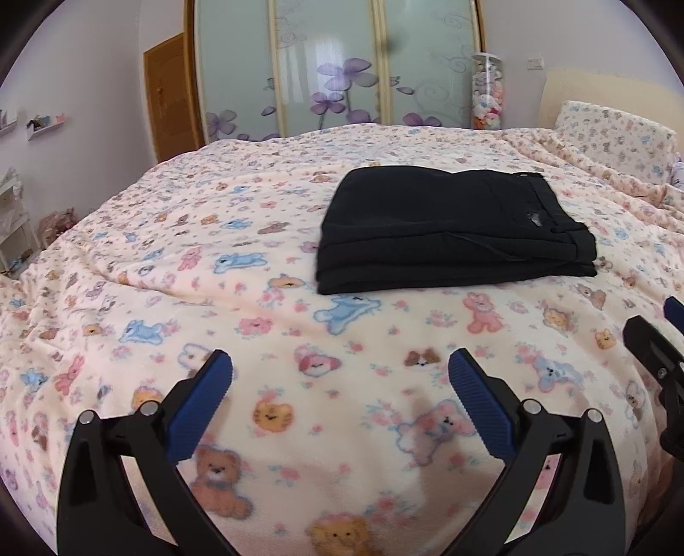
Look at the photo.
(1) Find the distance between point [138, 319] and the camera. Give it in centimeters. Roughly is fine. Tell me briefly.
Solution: Somewhere near 18 cm.
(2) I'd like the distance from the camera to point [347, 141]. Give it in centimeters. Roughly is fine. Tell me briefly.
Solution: Roughly 94 cm from the viewpoint.
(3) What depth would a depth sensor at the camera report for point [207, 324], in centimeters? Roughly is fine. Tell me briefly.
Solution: Around 18 cm.
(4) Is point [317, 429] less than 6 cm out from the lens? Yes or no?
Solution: no
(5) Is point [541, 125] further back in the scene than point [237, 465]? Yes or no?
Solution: yes
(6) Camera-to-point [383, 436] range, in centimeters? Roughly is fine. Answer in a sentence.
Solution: It's roughly 11 cm from the lens.
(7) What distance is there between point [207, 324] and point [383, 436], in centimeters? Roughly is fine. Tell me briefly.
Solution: Looks like 15 cm.
